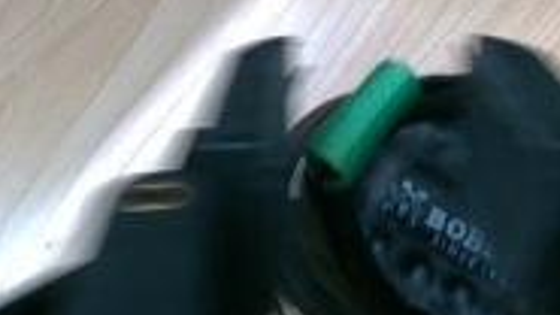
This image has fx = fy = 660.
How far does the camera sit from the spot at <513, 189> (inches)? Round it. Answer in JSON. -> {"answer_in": 4}
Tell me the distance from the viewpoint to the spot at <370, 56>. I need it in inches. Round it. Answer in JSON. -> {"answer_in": 8}
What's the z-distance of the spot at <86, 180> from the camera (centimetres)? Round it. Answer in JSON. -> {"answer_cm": 19}
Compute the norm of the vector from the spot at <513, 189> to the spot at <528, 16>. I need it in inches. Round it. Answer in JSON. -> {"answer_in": 5}
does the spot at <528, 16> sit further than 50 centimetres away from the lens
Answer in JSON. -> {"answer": false}
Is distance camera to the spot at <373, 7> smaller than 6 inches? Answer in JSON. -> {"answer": false}
